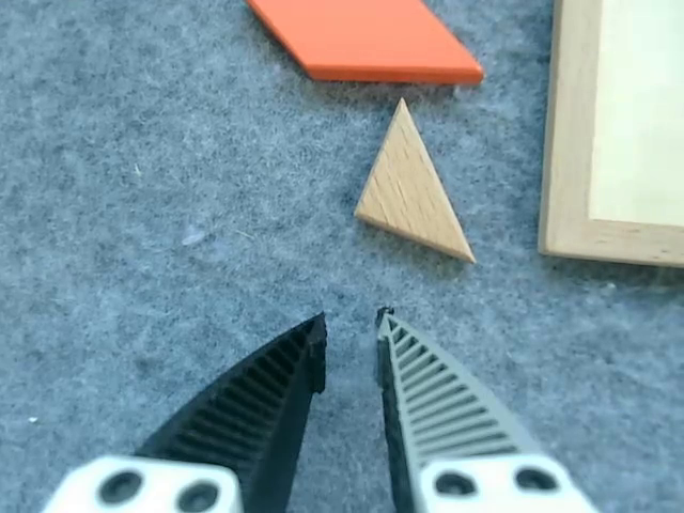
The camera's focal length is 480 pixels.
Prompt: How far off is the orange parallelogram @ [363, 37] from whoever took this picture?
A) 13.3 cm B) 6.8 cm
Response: A)

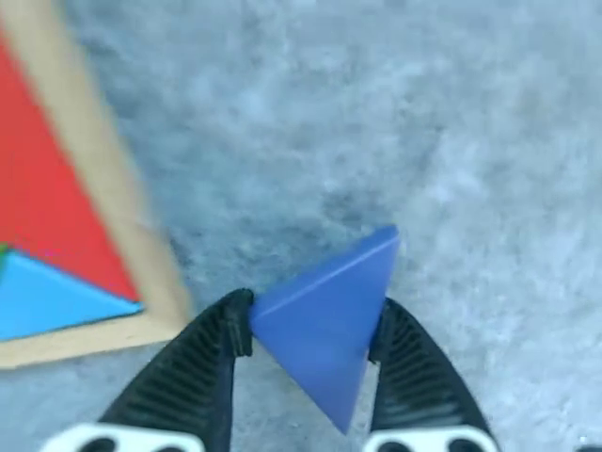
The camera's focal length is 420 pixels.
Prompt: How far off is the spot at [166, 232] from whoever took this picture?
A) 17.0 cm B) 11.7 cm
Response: B)

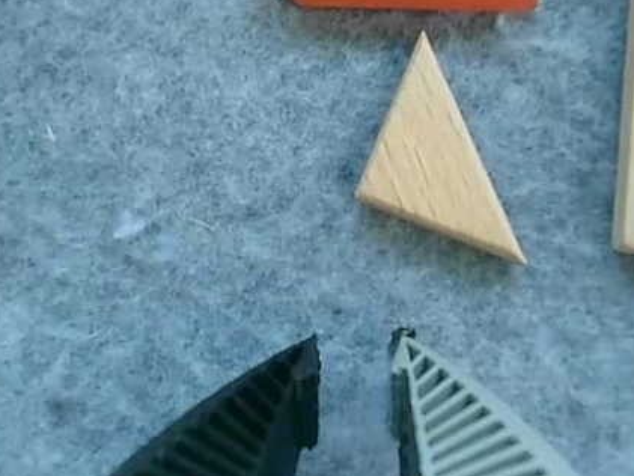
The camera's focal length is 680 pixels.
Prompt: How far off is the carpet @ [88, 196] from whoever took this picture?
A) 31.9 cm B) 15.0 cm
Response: B)

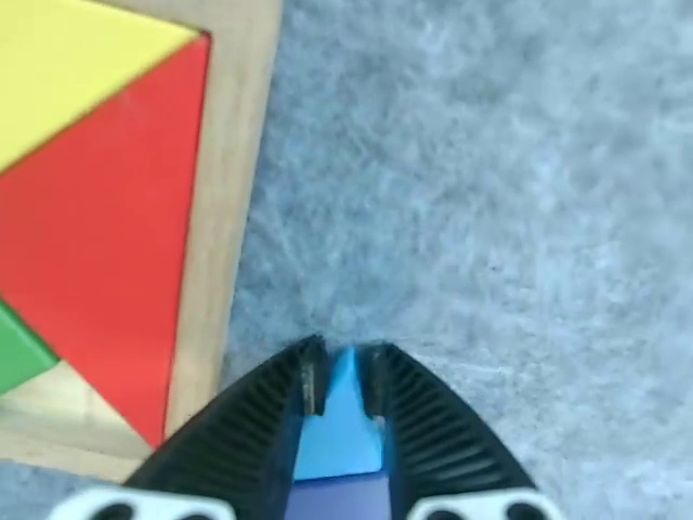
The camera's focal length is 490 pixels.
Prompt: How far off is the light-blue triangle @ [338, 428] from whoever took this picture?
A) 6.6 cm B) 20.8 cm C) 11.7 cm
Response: C)

